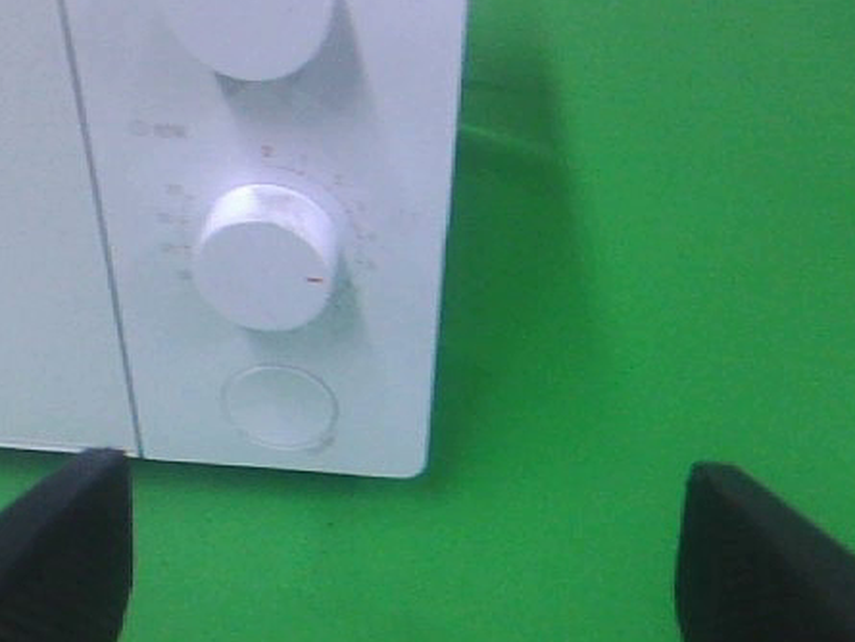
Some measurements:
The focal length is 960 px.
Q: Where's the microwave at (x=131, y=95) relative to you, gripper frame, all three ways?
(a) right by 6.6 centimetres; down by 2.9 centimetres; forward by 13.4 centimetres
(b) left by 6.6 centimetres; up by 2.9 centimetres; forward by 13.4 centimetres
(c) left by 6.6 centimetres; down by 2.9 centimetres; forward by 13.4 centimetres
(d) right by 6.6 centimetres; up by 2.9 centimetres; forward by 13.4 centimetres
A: (b)
